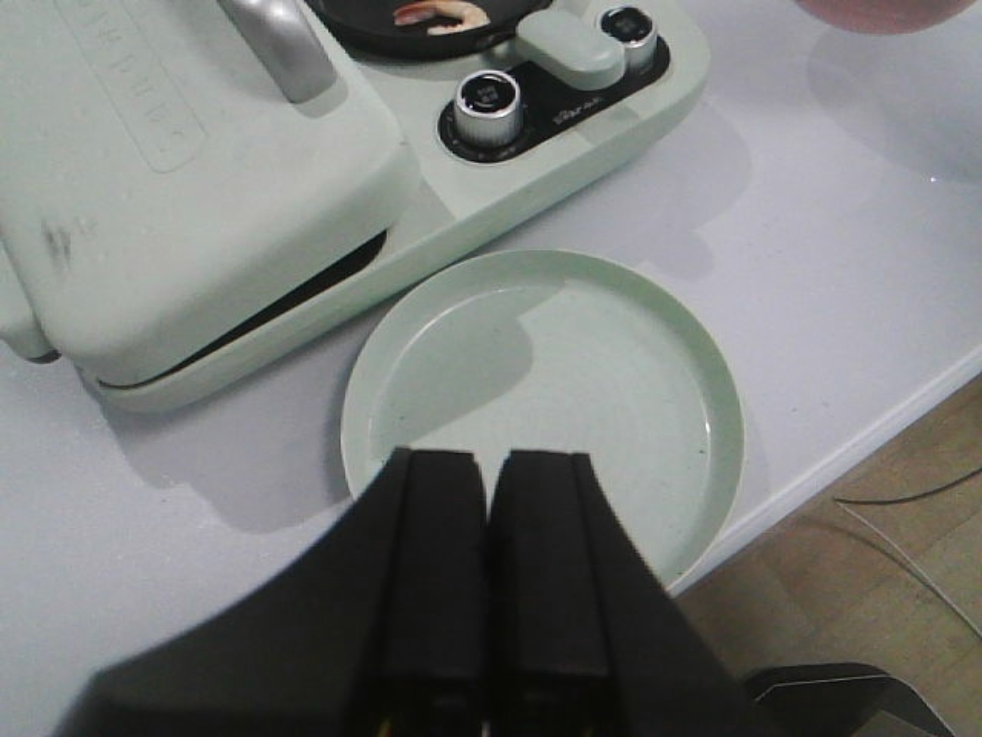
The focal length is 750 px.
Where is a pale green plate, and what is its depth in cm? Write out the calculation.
Pixel: (523, 349)
Endpoints: (367, 343), (741, 453)
Size in the image = sqrt((741 - 367)**2 + (453 - 343)**2) = 390 px
Actual size ~ 18.1 cm
Distance from the camera = focal length * actual size / size in the image = 750 * 18.1 / 390 = 34.8 cm
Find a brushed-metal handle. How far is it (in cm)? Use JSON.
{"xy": [273, 26], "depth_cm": 28.6}
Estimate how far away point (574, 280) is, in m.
0.39
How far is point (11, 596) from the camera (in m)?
0.34
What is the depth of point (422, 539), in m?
0.09
